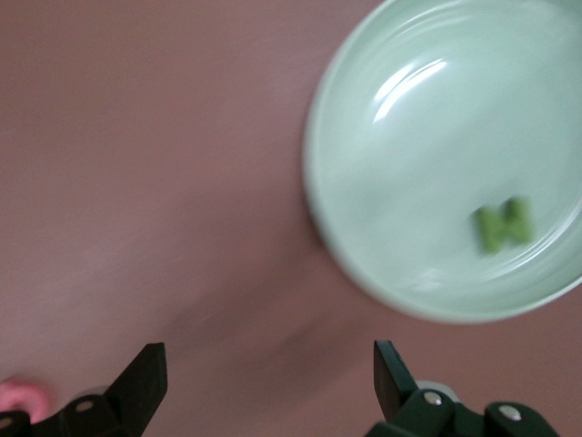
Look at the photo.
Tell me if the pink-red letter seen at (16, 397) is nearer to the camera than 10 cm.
no
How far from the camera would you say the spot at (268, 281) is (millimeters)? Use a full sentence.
The distance from the camera to the spot at (268, 281) is 233 mm.
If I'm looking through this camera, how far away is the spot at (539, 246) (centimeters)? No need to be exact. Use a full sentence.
Measured from the camera, the spot at (539, 246) is 22 cm away.
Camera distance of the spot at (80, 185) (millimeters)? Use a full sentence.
The distance between the lens and the spot at (80, 185) is 223 mm.
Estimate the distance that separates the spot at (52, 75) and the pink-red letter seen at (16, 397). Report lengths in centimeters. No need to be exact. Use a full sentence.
As the crow flies, the spot at (52, 75) to the pink-red letter seen at (16, 397) is 22 cm.
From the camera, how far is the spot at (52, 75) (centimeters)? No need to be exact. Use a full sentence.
The distance between the lens and the spot at (52, 75) is 21 cm.
